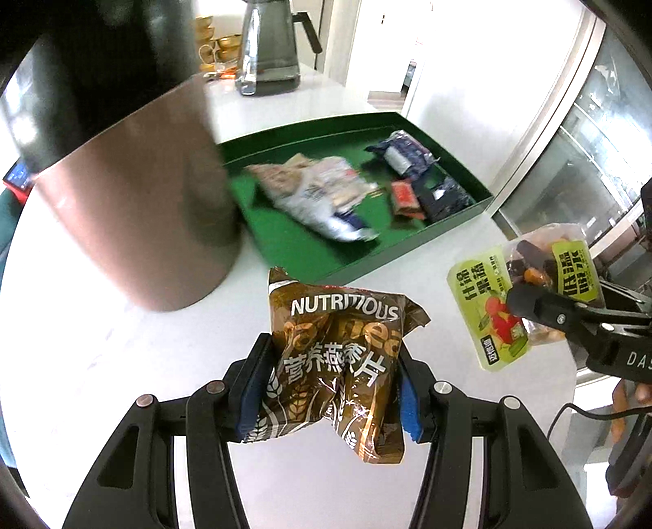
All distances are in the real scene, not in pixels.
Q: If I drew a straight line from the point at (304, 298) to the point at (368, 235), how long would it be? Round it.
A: Best guess: 0.13m.
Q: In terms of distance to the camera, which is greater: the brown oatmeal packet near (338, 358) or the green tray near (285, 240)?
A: The green tray, by depth.
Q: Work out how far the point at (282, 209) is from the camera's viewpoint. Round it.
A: Depth: 0.25m.
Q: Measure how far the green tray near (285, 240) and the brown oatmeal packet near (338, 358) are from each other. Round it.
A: The distance is about 0.17m.
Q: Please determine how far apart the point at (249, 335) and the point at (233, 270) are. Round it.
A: That's roughly 0.06m.
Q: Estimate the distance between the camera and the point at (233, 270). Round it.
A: Looks like 0.22m.
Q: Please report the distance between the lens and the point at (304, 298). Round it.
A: 0.10m from the camera.
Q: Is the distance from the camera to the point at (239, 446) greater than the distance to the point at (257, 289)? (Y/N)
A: N
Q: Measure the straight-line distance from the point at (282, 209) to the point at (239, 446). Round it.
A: Approximately 0.23m.
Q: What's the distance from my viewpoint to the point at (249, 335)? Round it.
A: It's 0.19m away.
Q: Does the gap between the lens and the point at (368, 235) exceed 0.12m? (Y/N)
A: Y
